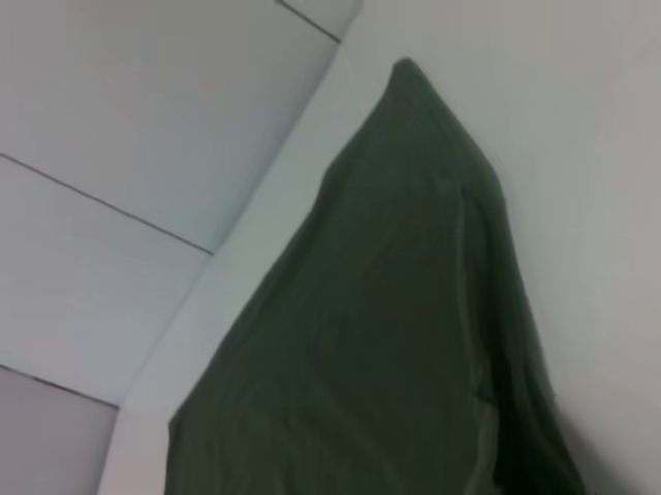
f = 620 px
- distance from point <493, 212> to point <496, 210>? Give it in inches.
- 0.1 in
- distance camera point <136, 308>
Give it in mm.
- 1101 mm
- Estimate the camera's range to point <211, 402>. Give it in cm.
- 70.2 cm
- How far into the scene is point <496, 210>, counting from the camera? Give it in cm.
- 36.2 cm
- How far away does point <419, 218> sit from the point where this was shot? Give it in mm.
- 444 mm
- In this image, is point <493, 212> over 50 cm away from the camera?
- no
